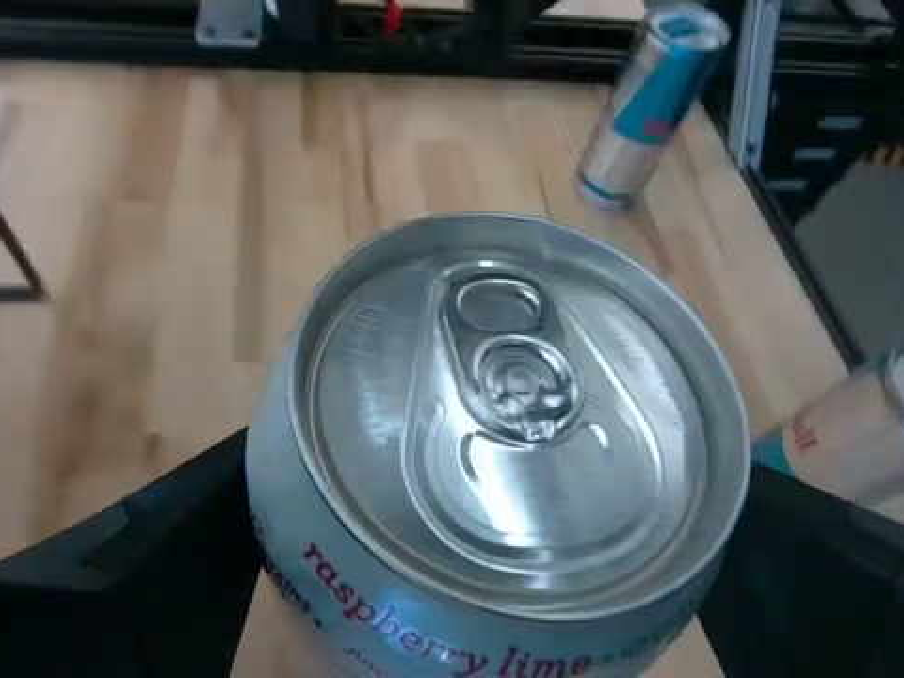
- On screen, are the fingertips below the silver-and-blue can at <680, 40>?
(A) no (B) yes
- B
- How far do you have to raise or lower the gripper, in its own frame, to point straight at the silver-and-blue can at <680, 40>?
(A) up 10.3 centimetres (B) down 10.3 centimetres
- A
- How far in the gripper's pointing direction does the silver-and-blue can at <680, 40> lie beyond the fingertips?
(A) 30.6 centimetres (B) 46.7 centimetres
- A
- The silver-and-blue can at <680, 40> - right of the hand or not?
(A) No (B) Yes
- B
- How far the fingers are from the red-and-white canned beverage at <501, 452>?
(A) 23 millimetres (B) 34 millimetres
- B
